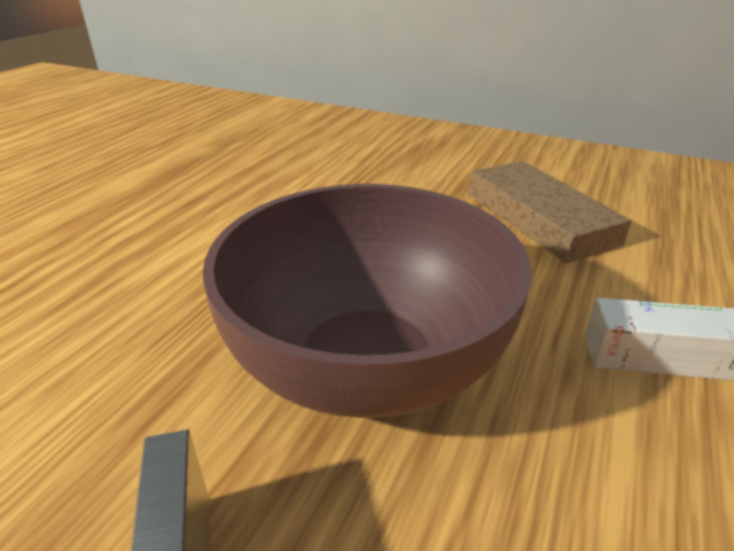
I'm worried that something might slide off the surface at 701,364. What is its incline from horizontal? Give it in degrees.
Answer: 90
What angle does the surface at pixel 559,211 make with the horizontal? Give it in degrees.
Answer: 0
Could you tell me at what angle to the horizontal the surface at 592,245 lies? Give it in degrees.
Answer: 90
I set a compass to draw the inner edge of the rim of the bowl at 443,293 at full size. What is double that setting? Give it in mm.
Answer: 143
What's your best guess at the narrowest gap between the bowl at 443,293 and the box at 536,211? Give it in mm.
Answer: 96
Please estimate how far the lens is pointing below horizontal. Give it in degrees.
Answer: 35
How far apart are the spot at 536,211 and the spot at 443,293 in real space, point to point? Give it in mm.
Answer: 125
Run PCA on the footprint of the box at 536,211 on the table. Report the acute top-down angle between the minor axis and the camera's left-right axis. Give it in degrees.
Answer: 25
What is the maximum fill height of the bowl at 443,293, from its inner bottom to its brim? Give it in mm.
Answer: 63
